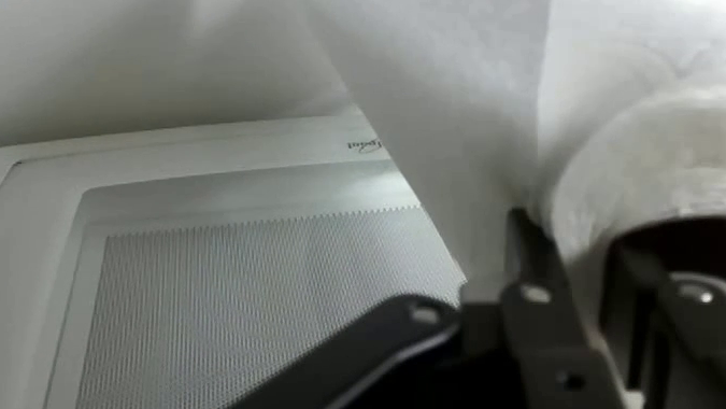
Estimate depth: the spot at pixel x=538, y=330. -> About 116 millimeters.
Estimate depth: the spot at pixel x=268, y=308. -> About 310 millimeters.
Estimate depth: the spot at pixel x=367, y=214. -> About 374 millimeters.
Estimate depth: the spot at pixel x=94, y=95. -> About 446 millimeters.
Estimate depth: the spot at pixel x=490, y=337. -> About 123 millimeters.
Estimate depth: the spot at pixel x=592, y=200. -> About 149 millimeters.
